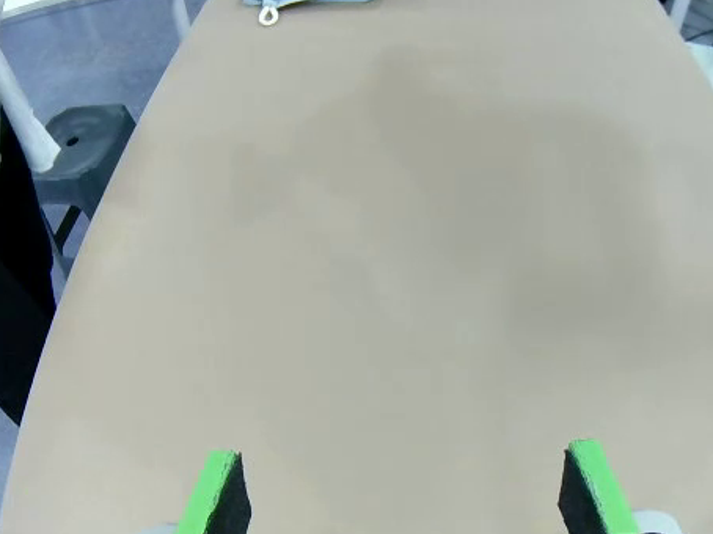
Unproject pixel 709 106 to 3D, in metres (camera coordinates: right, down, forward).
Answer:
(0.364, -0.176, 0.501)

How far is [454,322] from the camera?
371 mm

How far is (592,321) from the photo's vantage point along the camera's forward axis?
0.363m

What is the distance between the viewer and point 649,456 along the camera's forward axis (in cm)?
30.3

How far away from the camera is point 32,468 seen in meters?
0.326

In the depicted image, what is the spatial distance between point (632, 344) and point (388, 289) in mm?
171

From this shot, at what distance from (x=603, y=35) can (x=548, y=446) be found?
493mm

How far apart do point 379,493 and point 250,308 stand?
0.155 meters

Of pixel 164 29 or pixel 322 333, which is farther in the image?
pixel 164 29

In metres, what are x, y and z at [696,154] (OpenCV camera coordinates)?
(0.313, -0.110, 0.458)

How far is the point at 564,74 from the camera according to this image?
20.90 inches

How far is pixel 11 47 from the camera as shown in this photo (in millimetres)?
2527

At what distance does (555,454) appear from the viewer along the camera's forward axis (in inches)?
12.24

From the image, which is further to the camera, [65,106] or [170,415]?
[65,106]

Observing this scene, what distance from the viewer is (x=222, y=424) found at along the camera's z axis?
0.339 m

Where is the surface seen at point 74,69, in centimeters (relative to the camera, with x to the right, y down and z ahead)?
(-128.9, -90.4, 227.8)

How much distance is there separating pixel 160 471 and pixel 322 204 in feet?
0.754

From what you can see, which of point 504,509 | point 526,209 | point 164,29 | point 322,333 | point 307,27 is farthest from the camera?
point 164,29

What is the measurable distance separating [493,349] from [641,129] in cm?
28.4

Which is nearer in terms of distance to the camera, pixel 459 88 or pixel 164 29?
pixel 459 88

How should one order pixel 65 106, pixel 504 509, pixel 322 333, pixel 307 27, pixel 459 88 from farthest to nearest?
pixel 65 106 → pixel 307 27 → pixel 459 88 → pixel 322 333 → pixel 504 509

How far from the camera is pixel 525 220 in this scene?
16.51 inches

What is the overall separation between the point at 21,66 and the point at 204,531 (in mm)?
2997
